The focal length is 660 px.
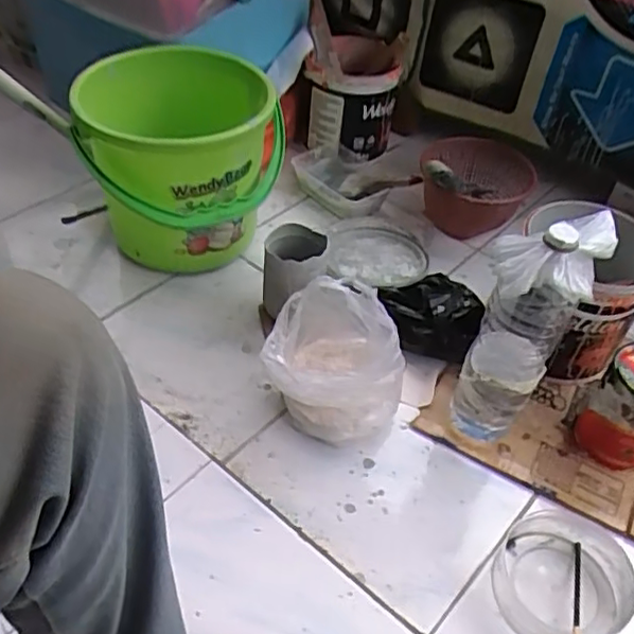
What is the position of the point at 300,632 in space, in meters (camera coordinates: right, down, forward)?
(-0.016, 0.306, 0.636)

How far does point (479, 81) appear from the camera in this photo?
151.0 centimetres

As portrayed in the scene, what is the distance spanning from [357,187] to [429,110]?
34.8cm

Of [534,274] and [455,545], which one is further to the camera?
[455,545]

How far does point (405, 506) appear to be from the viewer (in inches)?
31.04

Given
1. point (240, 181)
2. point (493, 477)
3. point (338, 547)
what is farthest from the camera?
point (240, 181)

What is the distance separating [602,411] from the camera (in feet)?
2.63

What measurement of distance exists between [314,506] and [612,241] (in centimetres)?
43.9

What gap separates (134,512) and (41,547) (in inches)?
2.79

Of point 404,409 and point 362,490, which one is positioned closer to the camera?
point 362,490

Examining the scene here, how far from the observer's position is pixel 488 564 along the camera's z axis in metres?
0.73

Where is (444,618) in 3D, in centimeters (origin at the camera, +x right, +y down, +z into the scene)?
(13.4, 31.5, 68.6)

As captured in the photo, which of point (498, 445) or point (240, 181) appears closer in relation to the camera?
point (498, 445)

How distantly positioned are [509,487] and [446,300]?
0.896 feet

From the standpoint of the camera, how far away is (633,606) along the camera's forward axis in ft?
2.28

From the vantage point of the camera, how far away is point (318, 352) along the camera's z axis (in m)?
0.91

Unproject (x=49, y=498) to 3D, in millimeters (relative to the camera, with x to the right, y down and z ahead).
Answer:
(-129, 88, 317)

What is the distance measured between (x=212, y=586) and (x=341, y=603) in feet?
0.44

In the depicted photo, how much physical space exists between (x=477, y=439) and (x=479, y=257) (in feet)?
1.29

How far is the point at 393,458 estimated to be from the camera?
82.5 cm

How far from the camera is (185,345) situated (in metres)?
0.94

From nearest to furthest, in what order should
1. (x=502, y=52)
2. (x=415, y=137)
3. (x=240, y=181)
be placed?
(x=240, y=181), (x=502, y=52), (x=415, y=137)

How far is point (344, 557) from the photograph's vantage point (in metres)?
0.72
